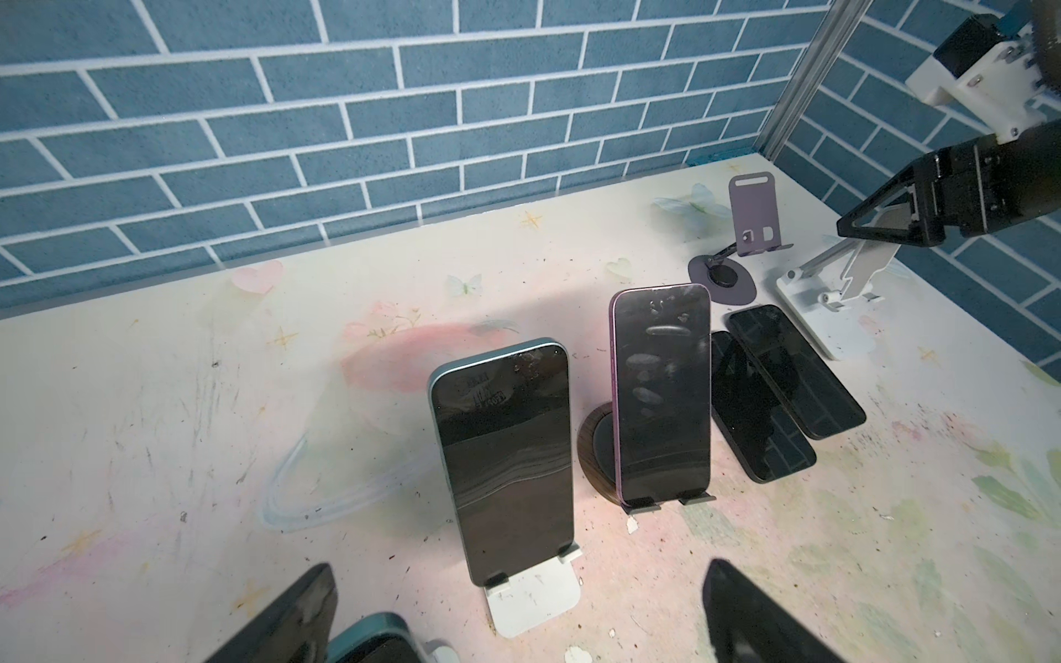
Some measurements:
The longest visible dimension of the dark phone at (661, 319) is 143 millimetres.
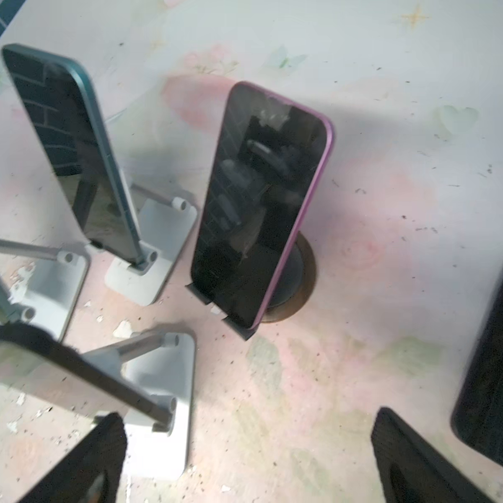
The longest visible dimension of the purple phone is 145 millimetres.
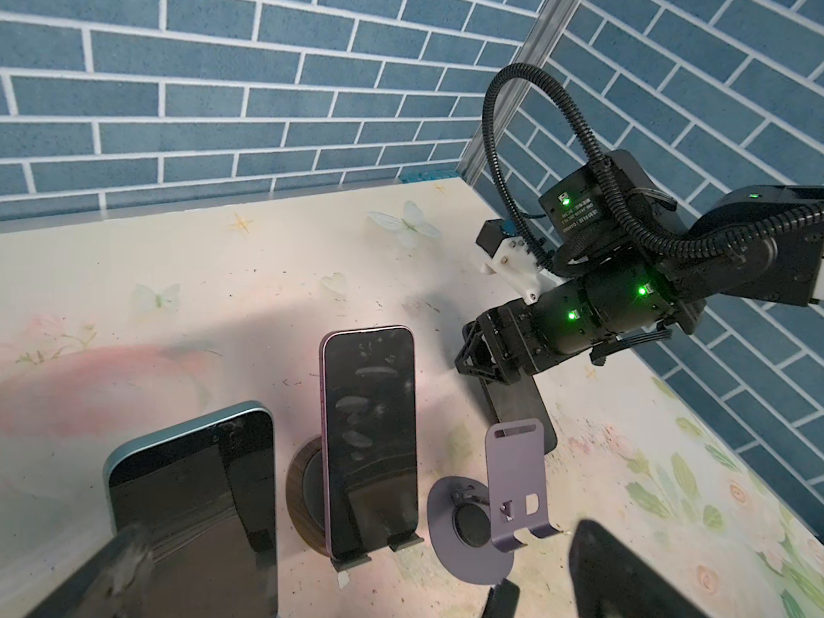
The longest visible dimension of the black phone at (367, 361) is 144 millimetres.
